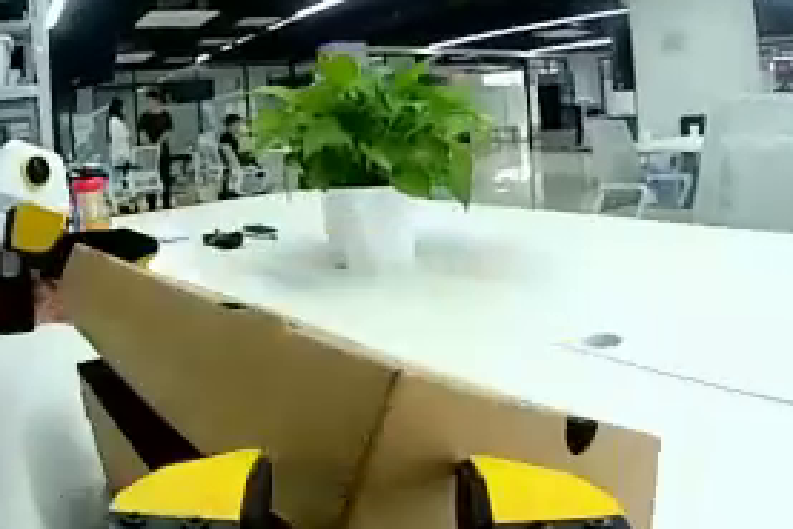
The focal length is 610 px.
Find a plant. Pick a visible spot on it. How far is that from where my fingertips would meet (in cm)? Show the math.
Where the fingertips would meet: pixel (390, 435), depth ≈ 12.8 cm
Plant: pixel (370, 127), depth ≈ 85.1 cm
Ahead = object depth - fingertip depth = 85.1 - 12.8 = 72.3 cm
Right of the fingertips ≈ 3.2 cm
Down from the fingertips ≈ -14.3 cm
Total distance = sqrt(ahead^2 + right^2 + down^2) = sqrt(72.3^2 + 3.2^2 + (-14.3)^2) = 73.8 cm
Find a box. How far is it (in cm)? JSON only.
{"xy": [365, 436], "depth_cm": 10.9}
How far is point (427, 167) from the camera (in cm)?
86.2
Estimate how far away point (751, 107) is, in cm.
100.8
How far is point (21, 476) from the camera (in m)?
0.351
